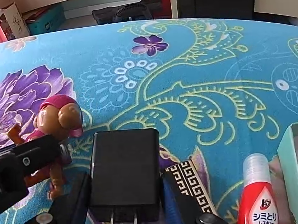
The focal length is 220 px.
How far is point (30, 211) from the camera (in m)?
0.15
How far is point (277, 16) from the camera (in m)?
0.99
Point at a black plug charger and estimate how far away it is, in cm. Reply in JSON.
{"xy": [124, 165], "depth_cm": 11.6}
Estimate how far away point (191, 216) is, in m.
0.08
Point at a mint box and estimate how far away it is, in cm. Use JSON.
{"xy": [285, 147], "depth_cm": 11.9}
